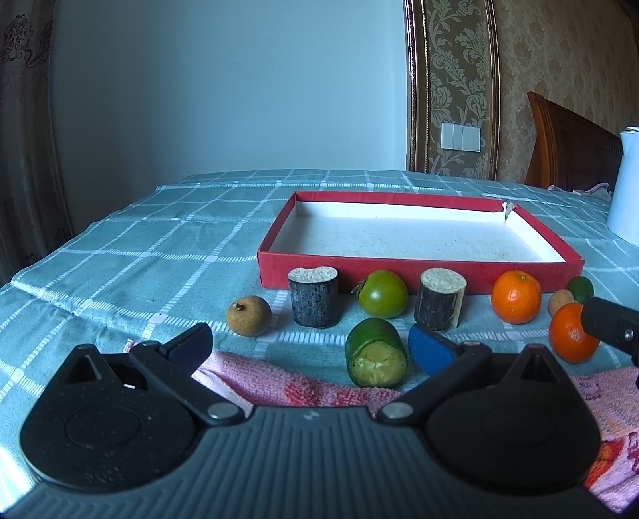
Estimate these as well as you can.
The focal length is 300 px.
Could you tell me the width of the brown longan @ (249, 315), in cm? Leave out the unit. 3.0
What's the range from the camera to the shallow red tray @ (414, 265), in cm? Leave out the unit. 21.4
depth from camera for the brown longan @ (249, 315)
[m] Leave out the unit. 0.184
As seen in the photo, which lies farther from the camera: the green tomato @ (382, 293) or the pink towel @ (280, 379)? green tomato
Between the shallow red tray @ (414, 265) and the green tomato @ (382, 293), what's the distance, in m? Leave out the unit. 0.038
